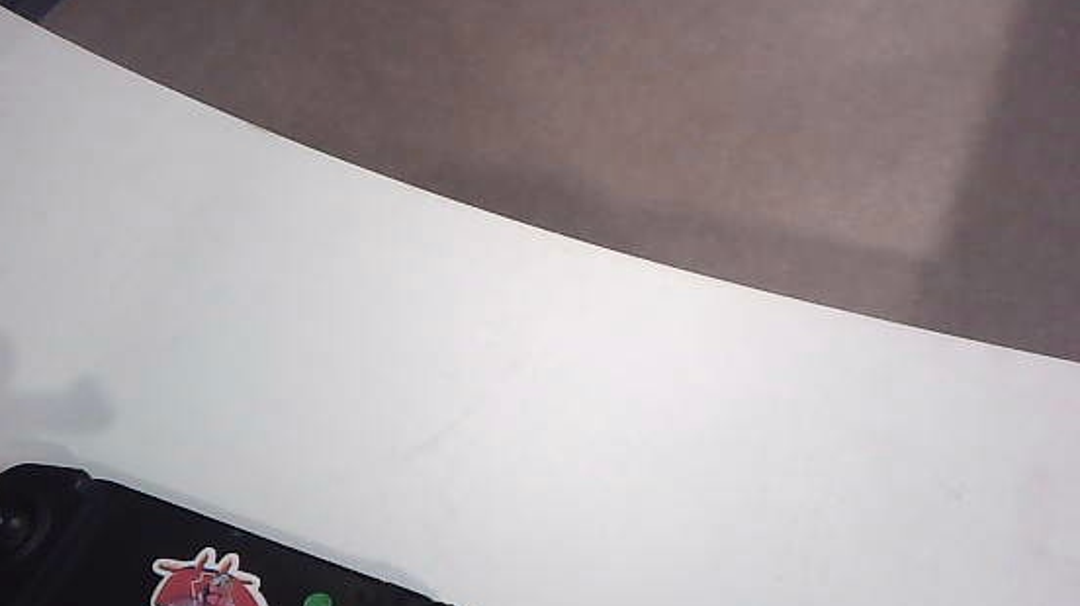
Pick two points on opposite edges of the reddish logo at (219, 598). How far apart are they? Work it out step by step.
True size ≈ 4.1 cm
Edges: (151, 598), (265, 598)
Size in pixels = 265 − 151 = 114 px
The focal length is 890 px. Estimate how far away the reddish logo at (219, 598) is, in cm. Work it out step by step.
Distance from the camera = focal length × true size ÷ size in pixels = 890 × 4.1 ÷ 114 = 32.0 cm
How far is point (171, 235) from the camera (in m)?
0.44
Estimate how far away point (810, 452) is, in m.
0.37
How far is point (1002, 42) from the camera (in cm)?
148.9
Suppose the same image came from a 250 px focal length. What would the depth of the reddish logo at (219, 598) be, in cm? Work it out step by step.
Distance from the camera = focal length × true size ÷ size in pixels = 250 × 4.1 ÷ 114 = 9.0 cm
